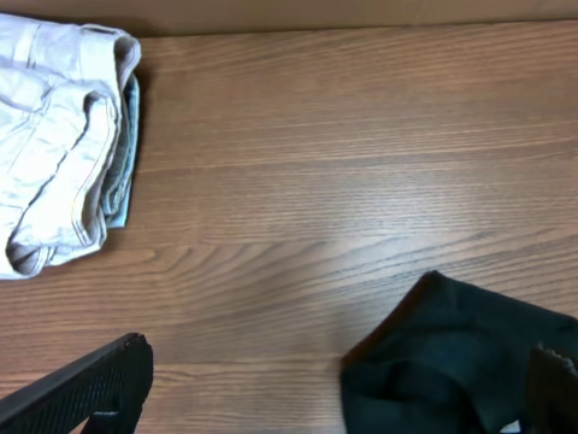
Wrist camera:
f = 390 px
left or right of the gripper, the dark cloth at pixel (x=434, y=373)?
right

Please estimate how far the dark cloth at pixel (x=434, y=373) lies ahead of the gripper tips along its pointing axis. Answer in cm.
21.3 cm

